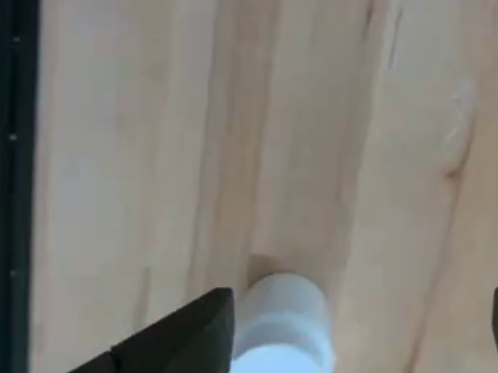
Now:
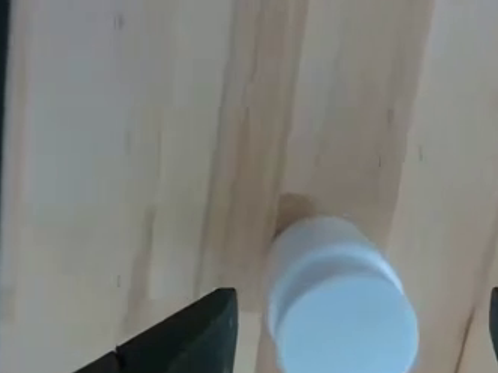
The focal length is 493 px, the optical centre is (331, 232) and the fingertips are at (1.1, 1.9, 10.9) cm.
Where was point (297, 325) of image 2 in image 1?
out of view
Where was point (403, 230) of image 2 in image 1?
[353, 284]
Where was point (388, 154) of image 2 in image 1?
[339, 223]
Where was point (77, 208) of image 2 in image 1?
[91, 265]
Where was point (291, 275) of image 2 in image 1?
[249, 326]
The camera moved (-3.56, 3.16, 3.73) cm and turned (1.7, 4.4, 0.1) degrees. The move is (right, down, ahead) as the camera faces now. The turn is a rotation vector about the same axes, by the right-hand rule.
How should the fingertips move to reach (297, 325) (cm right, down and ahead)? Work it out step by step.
Match in image 1: out of view, so can't triangulate
Depth by eye ≈ 11.7 cm
Right of the camera = (x - centre x) * depth / focal length = (297 - 331) * 11.7 / 493 = -0.8 cm
Down from the camera = (y - centre y) * depth / focal length = (325 - 232) * 11.7 / 493 = 2.2 cm
From the fingertips = (right, down, depth) - fingertips = (-0.8, 2.2, 11.7) - (1.1, 1.9, 10.9) = (-1.9, 0.3, 0.8) cm
Between the fingers? maybe
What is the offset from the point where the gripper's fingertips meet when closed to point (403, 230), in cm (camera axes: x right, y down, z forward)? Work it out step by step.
Match in image 1: (353, 284)
Lens distortion: small
Corrected for the turn = (353, 284) rotated by (-1.7, -4.4, -0.1) degrees = (315, 299)
Disparity in x = 315 - 403 = -88 px
Pixels from centre = 315 - 331 = -16 px
Depth = (focal length * move right - pixels from centre * move ahead) / disparity = (493 * (-3.56) - (-16) * 3.73) / (-88) = (-1755.08 - (-59.68)) / (-88) = -1695.4 / (-88) = 19.3 cm
Right of the camera = (x - centre x) * depth / focal length = (403 - 331) * 19.3 / 493 = 2.8 cm
Down from the camera = (y - centre y) * depth / focal length = (230 - 232) * 19.3 / 493 = -0.1 cm
From the fingertips = (right, down, depth) - fingertips = (2.8, -0.1, 19.3) - (1.1, 1.9, 10.9) = (1.7, -2.0, 8.4) cm
Between the fingers? no
